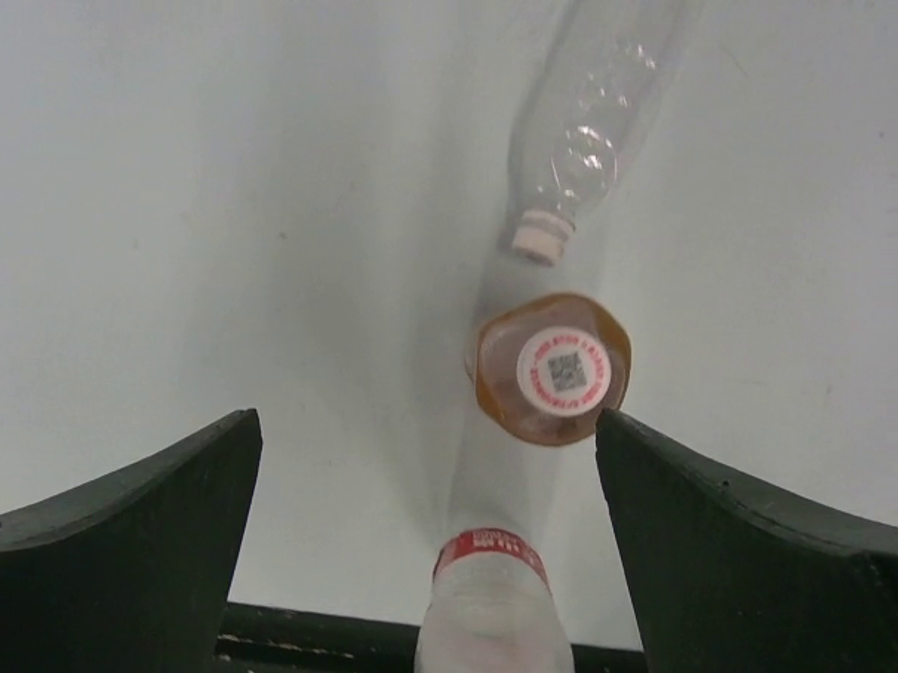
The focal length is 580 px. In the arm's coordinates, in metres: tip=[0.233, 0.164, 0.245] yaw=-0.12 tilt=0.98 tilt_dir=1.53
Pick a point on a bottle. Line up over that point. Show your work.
Bottle: pixel (583, 126)
Where the gripper would land: (472, 415)
Error right in the picture: about 0.068 m
Error up in the picture: about 0.163 m
Picture right, in the arm's axes = (cos(yaw), sin(yaw)) = (cos(-0.12), sin(-0.12)) = (0.993, -0.120)
Picture up, in the arm's axes = (-sin(yaw), cos(yaw)) = (0.120, 0.993)
Move = error right * picture right + error up * picture up = 0.068 * (0.993, -0.120) + 0.163 * (0.120, 0.993) = (0.087, 0.154) m
Target = tip + move = (0.233, 0.164) + (0.087, 0.154) = (0.320, 0.318) m
Distance to move = sqrt(0.087^2 + 0.154^2) = 0.177 m
Lined up before moving (within 0.02 m)? 0.177 >= 0.02, so no
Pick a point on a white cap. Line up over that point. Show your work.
White cap: pixel (540, 237)
Where the gripper would land: (472, 415)
Error right in the picture: about 0.043 m
Error up in the picture: about 0.102 m
Picture right, in the arm's axes = (cos(yaw), sin(yaw)) = (cos(-0.12), sin(-0.12)) = (0.993, -0.120)
Picture up, in the arm's axes = (-sin(yaw), cos(yaw)) = (0.120, 0.993)
Move = error right * picture right + error up * picture up = 0.043 * (0.993, -0.120) + 0.102 * (0.120, 0.993) = (0.055, 0.096) m
Target = tip + move = (0.233, 0.164) + (0.055, 0.096) = (0.288, 0.260) m
Distance to move = sqrt(0.055^2 + 0.096^2) = 0.111 m
Lined up before moving (within 0.02 m)? 0.111 >= 0.02, so no
